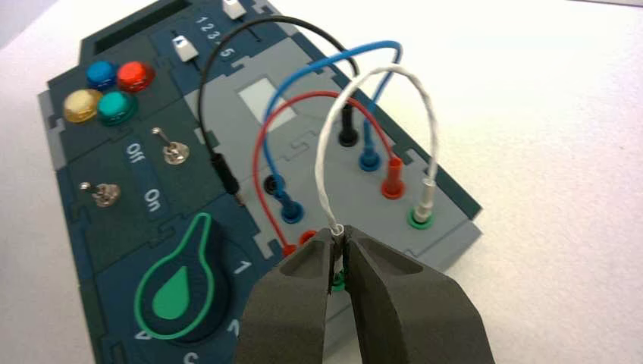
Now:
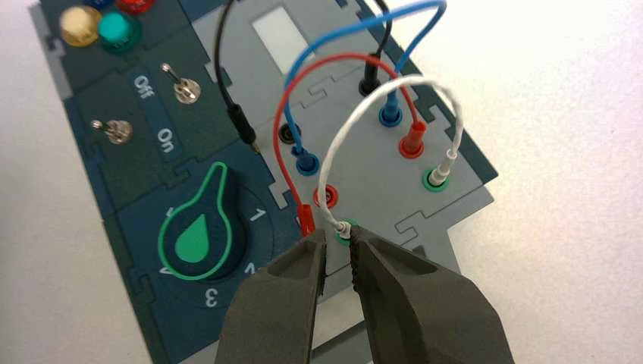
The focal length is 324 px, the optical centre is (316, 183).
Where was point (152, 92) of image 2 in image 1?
[142, 157]
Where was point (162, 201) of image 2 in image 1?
[144, 260]
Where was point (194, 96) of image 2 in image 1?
[182, 157]
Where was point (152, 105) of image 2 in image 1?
[142, 168]
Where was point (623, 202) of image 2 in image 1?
[601, 222]
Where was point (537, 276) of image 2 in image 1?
[535, 305]
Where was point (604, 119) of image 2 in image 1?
[563, 148]
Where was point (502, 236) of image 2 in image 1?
[492, 268]
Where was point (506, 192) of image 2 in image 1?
[487, 223]
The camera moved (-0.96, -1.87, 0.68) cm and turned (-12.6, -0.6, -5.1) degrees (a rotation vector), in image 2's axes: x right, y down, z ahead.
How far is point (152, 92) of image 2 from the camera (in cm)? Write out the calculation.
Same point in image 1: (142, 157)
Lens distortion: small
With the camera's turn undone = (142, 157) rotated by (12.6, 0.6, 5.1) degrees = (144, 67)
Shift in y = 67 − 92 = -25 px
Pixels from centre = 67 − 183 = -116 px
Depth = (focal length × move down − pixels from centre × move ahead) ÷ shift = (324 × (-1.87) − (-116) × 0.68) ÷ (-25) = (-605.88 − (-78.88)) ÷ (-25) = -527 ÷ (-25) = 21.1 cm
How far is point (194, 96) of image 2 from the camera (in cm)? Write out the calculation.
Same point in image 1: (182, 157)
Lens distortion: small
With the camera's turn undone = (182, 157) rotated by (12.6, 0.6, 5.1) degrees = (186, 71)
Shift in y = 71 − 96 = -25 px
Pixels from centre = 71 − 183 = -112 px
Depth = (focal length × move down − pixels from centre × move ahead) ÷ shift = (324 × (-1.87) − (-112) × 0.68) ÷ (-25) = (-605.88 − (-76.16)) ÷ (-25) = -529.72 ÷ (-25) = 21.2 cm
